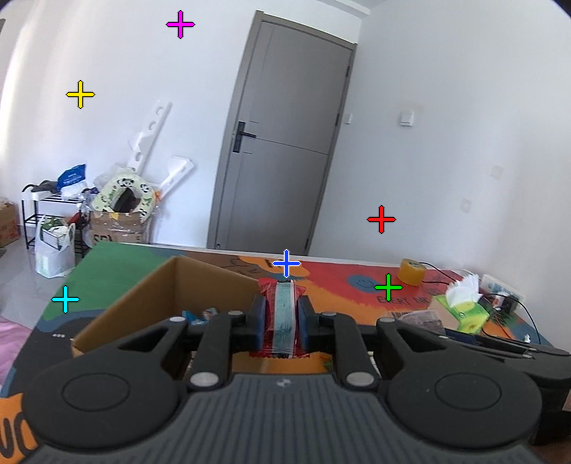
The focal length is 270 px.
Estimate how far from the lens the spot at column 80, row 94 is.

It's about 132.7 centimetres away.

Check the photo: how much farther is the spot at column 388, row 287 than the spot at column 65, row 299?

Approximately 32.1 centimetres.

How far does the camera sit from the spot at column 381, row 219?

The spot at column 381, row 219 sits about 144.6 centimetres away.

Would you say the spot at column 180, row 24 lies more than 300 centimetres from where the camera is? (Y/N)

N.

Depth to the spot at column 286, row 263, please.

Estimated at 64.8 centimetres.

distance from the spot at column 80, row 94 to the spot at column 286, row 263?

Looks like 202.8 centimetres.

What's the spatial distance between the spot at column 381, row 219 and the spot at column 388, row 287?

They're about 89.9 centimetres apart.

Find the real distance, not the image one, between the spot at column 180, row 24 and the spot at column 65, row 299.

They're about 201.5 centimetres apart.

